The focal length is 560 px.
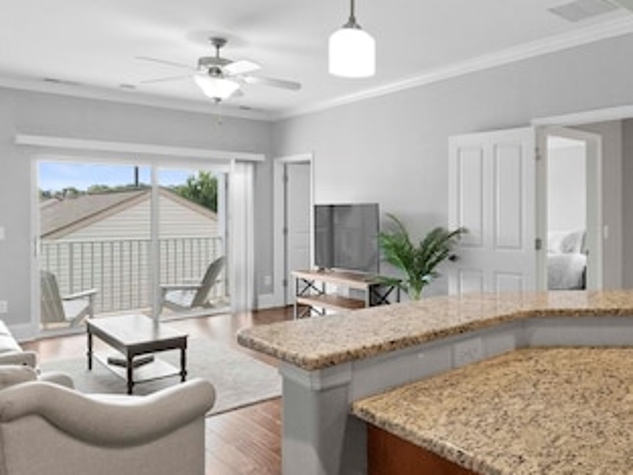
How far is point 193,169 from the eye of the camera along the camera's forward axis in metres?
7.77

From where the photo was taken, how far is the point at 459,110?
517 centimetres

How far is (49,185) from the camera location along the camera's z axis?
277 inches

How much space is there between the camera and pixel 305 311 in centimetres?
743

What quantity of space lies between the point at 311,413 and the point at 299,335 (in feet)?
0.81

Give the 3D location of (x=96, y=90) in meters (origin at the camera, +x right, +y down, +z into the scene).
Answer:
(-2.34, -1.66, 7.01)

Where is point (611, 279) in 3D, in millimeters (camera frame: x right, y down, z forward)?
(3101, 444, 5338)

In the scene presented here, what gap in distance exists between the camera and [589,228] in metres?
5.23

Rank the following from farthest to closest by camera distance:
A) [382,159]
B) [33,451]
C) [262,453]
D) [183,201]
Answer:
[183,201]
[382,159]
[262,453]
[33,451]

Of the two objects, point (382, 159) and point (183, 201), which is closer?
point (382, 159)

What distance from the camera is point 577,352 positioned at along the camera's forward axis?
164 centimetres

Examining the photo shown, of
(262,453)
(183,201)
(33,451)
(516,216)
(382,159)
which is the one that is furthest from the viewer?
(183,201)

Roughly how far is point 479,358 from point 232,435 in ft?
7.72

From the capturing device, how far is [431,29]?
165 inches

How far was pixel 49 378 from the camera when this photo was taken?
2.57 metres

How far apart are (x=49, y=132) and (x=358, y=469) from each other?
643cm

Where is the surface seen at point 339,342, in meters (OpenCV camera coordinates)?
(0.07, 0.26, 1.42)

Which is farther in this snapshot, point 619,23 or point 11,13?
point 11,13

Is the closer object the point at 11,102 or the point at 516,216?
the point at 516,216

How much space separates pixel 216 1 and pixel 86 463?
9.59 feet

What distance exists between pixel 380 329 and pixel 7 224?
20.2 ft

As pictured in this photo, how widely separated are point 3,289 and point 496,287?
5.08m

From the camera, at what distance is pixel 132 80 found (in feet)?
21.2
